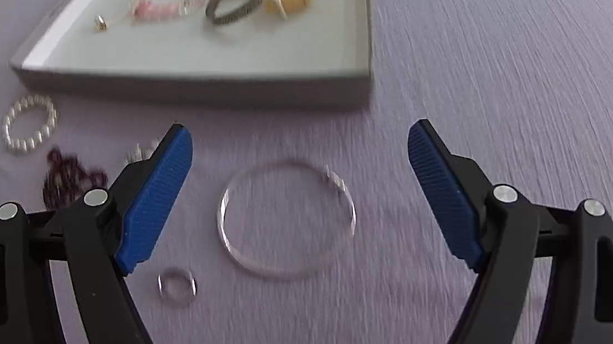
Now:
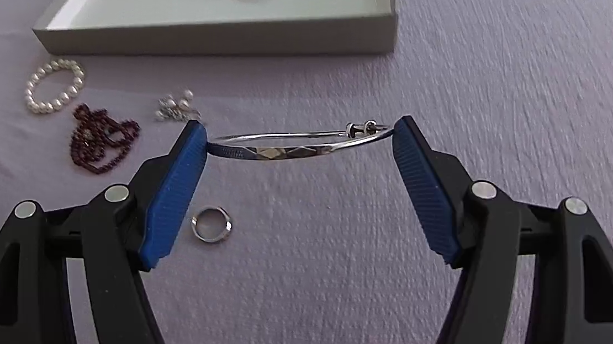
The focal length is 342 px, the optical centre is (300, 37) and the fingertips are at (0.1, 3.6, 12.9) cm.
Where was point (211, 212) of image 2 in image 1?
[175, 275]
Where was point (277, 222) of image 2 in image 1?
[240, 286]
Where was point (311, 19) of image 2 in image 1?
[279, 78]
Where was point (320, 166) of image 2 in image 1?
[285, 231]
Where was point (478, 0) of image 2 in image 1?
[467, 46]
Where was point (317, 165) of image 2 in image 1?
[281, 231]
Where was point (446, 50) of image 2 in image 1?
[428, 105]
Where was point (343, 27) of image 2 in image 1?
[314, 86]
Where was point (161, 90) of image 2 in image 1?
[129, 139]
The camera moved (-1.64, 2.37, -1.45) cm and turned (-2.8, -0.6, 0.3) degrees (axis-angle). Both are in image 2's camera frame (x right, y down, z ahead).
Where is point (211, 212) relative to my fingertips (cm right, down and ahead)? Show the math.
In image 1: (175, 275)
Lens distortion: too large to triangulate
Estimated depth ≈ 16.2 cm
Right of the camera ≈ -4.8 cm
Down from the camera ≈ 9.5 cm
From the fingertips = (right, down, depth) - fingertips = (-4.8, 9.5, 16.2) - (0.1, 3.6, 12.9) = (-4.9, 5.9, 3.3) cm
Between the fingers? no
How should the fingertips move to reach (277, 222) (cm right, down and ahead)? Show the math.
In image 1: (240, 286)
Lens distortion: too large to triangulate
Estimated depth ≈ 15.5 cm
Right of the camera ≈ -1.2 cm
Down from the camera ≈ 9.5 cm
From the fingertips = (right, down, depth) - fingertips = (-1.2, 9.5, 15.5) - (0.1, 3.6, 12.9) = (-1.3, 5.9, 2.6) cm
Between the fingers? no
